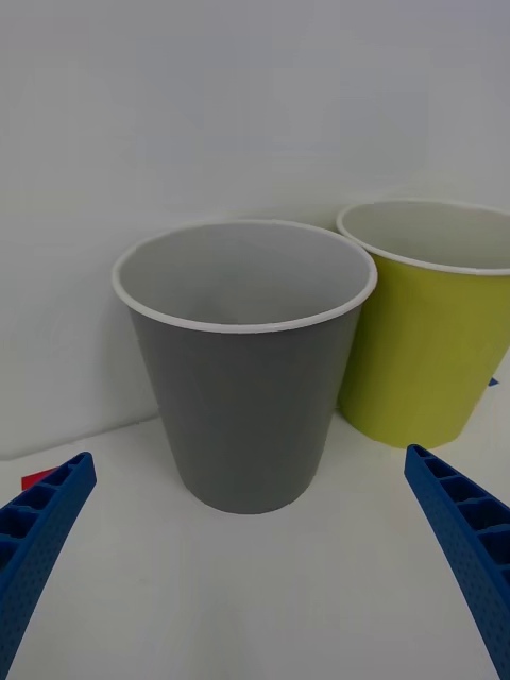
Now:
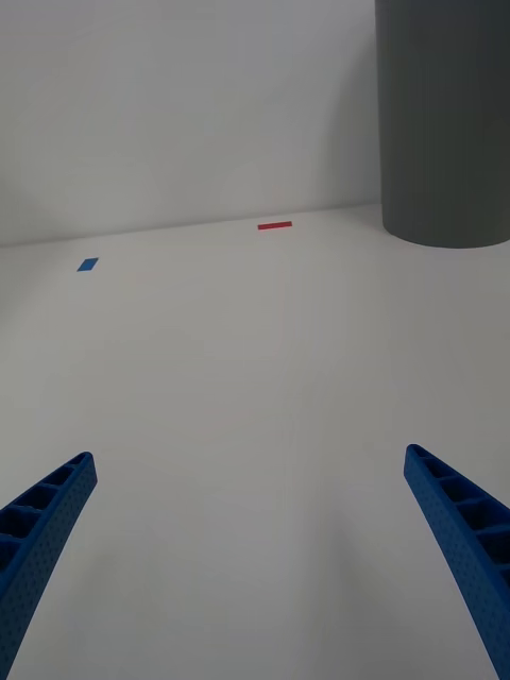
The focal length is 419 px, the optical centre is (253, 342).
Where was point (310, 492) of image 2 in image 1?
out of view
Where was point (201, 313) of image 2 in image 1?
out of view
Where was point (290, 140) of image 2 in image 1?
[49, 377]
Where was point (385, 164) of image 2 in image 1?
[165, 425]
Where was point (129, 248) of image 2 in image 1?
out of view
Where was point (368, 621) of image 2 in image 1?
out of view
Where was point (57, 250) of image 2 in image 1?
out of view
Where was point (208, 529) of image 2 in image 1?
out of view
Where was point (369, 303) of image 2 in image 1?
out of view
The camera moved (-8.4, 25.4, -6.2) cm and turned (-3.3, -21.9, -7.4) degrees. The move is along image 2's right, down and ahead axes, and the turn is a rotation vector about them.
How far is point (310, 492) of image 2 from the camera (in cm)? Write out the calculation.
Match in image 1: out of view, so can't triangulate
Depth by eye: about 21.2 cm
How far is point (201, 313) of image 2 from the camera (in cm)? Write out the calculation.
Match in image 1: out of view, so can't triangulate
Depth by eye: about 38.7 cm
